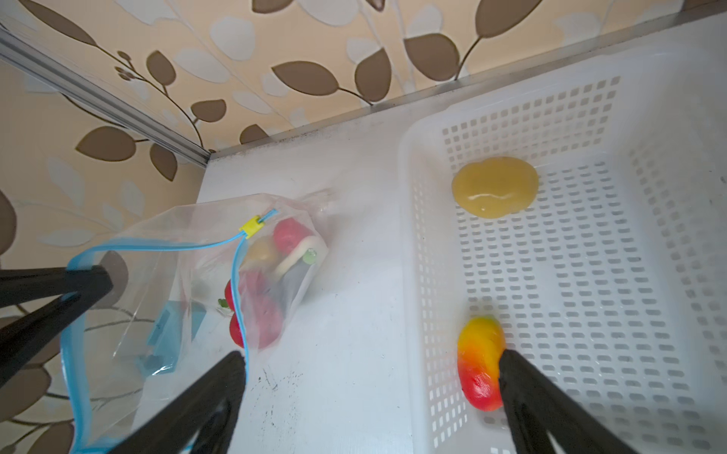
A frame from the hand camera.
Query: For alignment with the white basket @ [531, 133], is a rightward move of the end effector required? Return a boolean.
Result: true
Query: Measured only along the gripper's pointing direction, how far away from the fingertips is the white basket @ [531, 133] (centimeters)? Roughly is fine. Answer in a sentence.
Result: Only counting the approach direction, the white basket @ [531, 133] is forward of the fingertip plane by 24cm.
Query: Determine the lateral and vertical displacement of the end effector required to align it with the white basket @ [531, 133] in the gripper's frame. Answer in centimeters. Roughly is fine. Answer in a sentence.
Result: Aligning the claw with the white basket @ [531, 133] in the end effector's frame takes 18cm to the right and 4cm up.
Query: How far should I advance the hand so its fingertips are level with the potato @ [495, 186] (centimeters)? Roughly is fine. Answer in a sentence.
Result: Looking down the gripper's axis, the fingertips are behind the potato @ [495, 186] by 21cm.
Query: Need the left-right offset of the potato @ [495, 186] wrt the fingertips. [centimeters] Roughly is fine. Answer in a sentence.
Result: Laterally, the potato @ [495, 186] lies away from the gripper tips by 14cm to the right.
